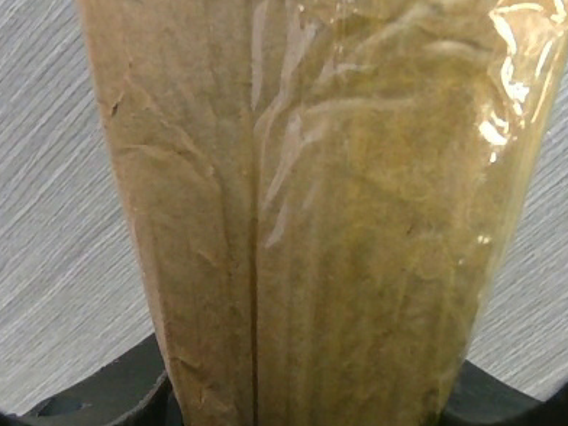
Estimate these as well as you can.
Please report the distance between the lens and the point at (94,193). It's 27.3cm away.
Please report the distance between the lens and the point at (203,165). It's 6.5cm away.
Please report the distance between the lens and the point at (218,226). It's 6.7cm away.
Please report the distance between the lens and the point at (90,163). It's 26.9cm away.
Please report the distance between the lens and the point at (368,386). It's 6.9cm away.
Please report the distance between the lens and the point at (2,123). It's 26.9cm away.
